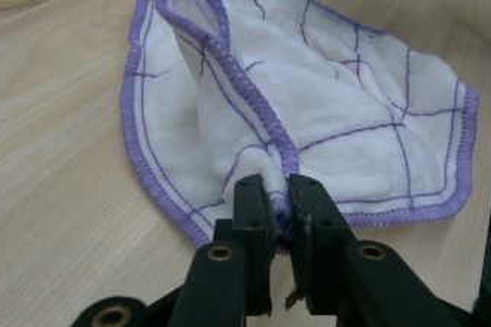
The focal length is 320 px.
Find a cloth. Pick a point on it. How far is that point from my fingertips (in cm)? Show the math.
Where the fingertips would meet: at (277, 200), depth ≈ 11.4 cm
Cloth: at (274, 92), depth ≈ 16.3 cm
Ahead = object depth − fingertip depth = 16.3 − 11.4 = 4.9 cm
Right of the fingertips ≈ 0.3 cm
Down from the fingertips ≈ -5.1 cm
Distance = √(ahead² + right² + down²) = √(4.9² + 0.3² + (-5.1)²) = 7.1 cm
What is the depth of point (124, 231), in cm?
13.2
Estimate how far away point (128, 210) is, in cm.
13.8
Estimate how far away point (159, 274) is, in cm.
12.6
